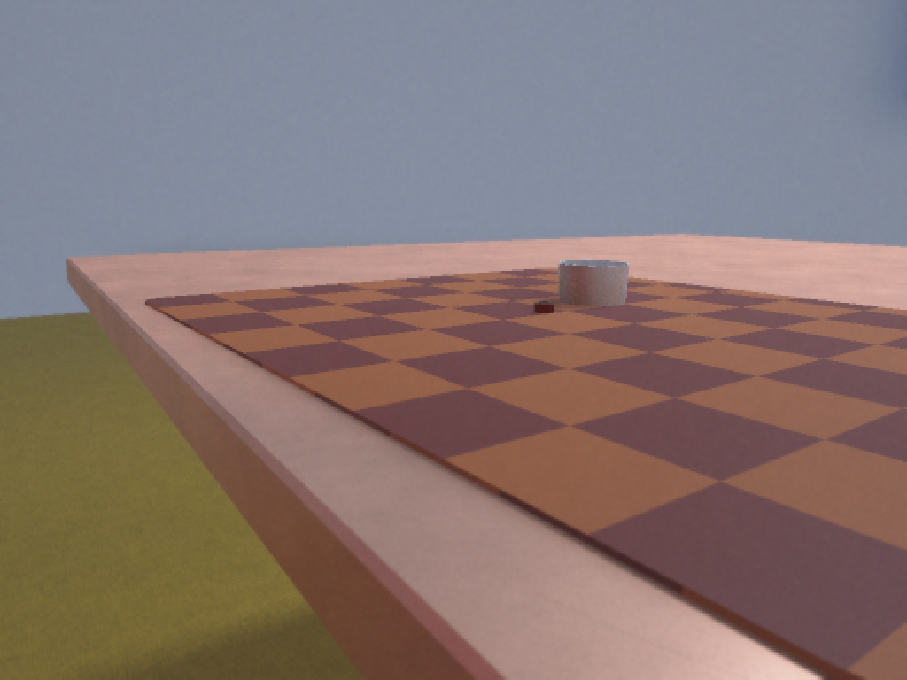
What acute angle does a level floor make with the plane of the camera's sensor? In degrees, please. 78 degrees
